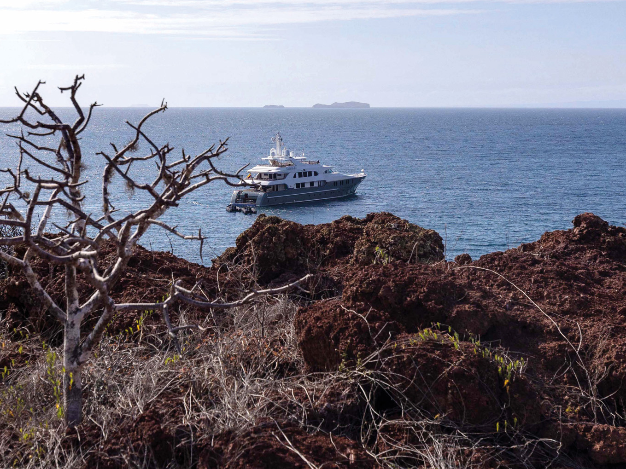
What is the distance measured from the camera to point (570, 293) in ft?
15.7

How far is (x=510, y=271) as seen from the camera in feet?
17.3

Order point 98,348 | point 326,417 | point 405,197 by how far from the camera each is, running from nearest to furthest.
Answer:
1. point 326,417
2. point 98,348
3. point 405,197

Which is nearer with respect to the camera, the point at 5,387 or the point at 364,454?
the point at 364,454

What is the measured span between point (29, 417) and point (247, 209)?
43.6 m

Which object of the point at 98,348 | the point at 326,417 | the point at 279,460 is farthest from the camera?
the point at 98,348

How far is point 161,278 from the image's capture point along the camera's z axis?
5651 millimetres

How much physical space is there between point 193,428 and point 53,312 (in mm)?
1010

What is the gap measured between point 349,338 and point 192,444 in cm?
127

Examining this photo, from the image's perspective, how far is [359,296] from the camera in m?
4.25

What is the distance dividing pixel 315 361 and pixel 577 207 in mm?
48412

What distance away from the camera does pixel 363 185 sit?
63.1 m

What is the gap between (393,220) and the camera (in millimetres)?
6599

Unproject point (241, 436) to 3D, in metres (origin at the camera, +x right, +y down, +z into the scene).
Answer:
(-0.37, 1.03, 3.04)

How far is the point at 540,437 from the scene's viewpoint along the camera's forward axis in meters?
3.44

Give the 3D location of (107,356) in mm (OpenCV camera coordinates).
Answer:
(-1431, 850, 4140)

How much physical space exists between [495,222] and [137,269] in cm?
3859

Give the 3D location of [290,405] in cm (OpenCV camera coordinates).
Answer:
(-13, 102, 356)

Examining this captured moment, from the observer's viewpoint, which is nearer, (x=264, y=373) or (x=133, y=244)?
(x=133, y=244)

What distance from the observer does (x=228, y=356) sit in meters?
4.16

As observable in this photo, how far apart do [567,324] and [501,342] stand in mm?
519

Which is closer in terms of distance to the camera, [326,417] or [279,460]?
[279,460]

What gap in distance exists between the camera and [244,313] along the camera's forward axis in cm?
500
